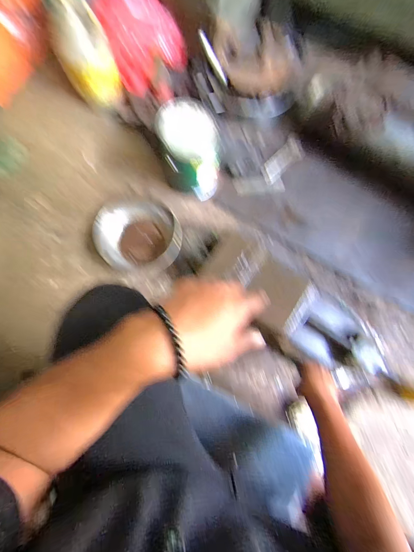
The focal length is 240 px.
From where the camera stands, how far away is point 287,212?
0.835m

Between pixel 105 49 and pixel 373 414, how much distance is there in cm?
137.6

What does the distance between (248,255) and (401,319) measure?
20.21 inches

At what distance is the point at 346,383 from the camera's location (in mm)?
713

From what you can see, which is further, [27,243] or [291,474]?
[27,243]

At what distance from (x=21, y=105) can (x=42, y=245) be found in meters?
0.532

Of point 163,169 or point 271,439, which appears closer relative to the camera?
point 271,439

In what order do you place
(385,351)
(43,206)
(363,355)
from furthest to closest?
(43,206) → (385,351) → (363,355)

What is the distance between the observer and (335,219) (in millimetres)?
985

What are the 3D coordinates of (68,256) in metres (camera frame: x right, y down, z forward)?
(-0.469, -0.065, 0.815)

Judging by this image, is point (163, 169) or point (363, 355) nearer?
point (363, 355)

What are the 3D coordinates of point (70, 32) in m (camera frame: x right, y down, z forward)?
(-0.383, -0.682, 0.676)

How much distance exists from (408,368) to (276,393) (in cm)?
42.0

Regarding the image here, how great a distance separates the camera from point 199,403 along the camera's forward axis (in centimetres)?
52.2

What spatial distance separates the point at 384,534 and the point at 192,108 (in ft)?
3.068

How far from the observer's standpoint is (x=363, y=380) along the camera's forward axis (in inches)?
28.03

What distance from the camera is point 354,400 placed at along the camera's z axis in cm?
72.0

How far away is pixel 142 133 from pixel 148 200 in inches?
10.02

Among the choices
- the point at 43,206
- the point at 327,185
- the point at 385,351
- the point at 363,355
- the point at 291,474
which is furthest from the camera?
the point at 327,185

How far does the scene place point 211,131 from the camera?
0.715m

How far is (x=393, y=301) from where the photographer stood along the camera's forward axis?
75.0 cm

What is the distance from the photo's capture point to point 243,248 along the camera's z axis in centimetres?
66.2

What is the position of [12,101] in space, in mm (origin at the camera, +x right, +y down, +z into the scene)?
(-698, -629, 867)
